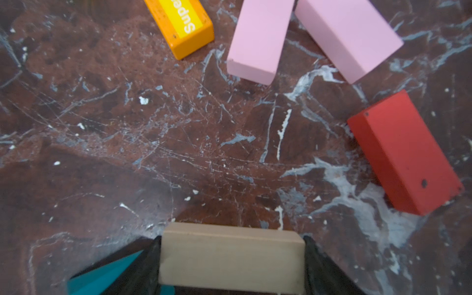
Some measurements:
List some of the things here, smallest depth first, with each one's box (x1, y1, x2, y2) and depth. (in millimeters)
1. red rectangular block: [348, 90, 464, 215]; 92 mm
2. pink rectangular block: [227, 0, 295, 85]; 96 mm
3. orange yellow box: [144, 0, 214, 60]; 98 mm
4. pink rectangular block: [295, 0, 403, 84]; 98 mm

